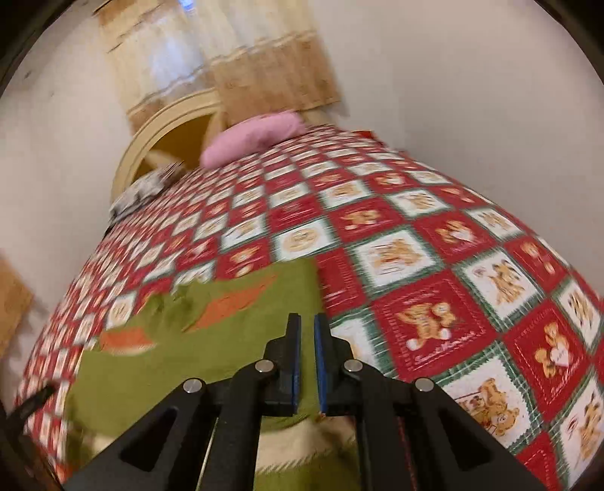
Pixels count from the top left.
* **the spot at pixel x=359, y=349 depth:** 7.0 in
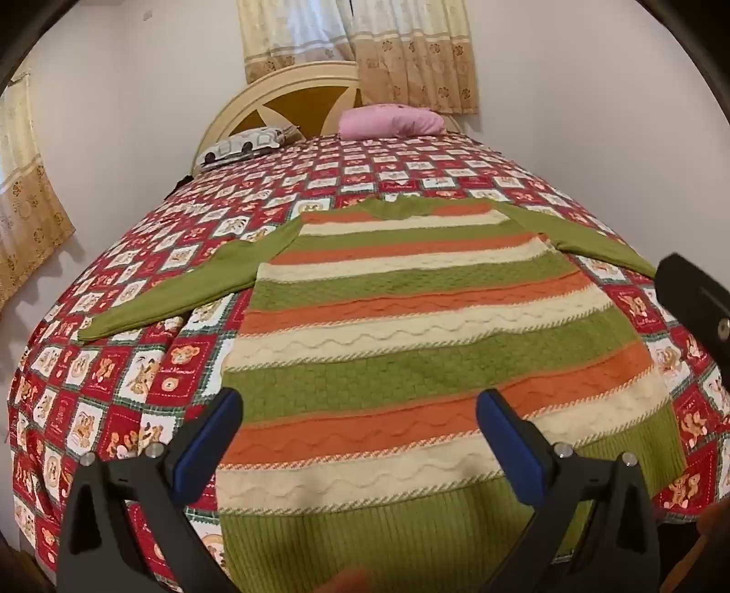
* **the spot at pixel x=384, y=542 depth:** 5.0 in
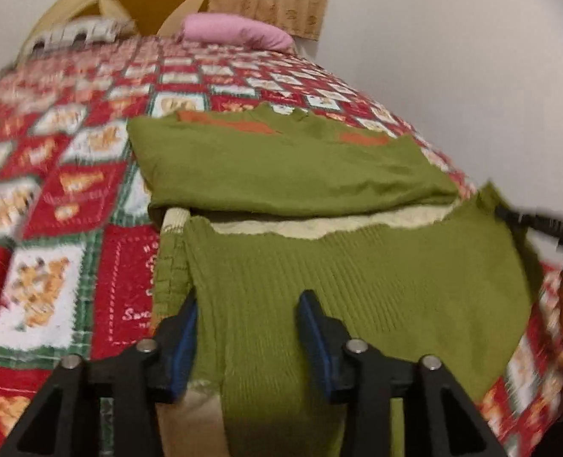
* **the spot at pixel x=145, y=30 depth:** 41.8 in
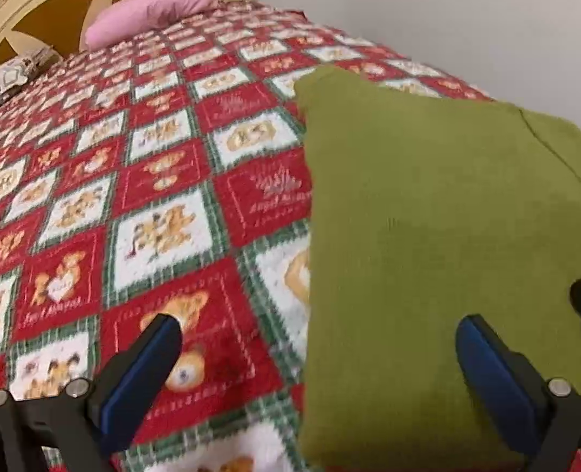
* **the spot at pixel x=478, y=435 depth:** 3.2 in
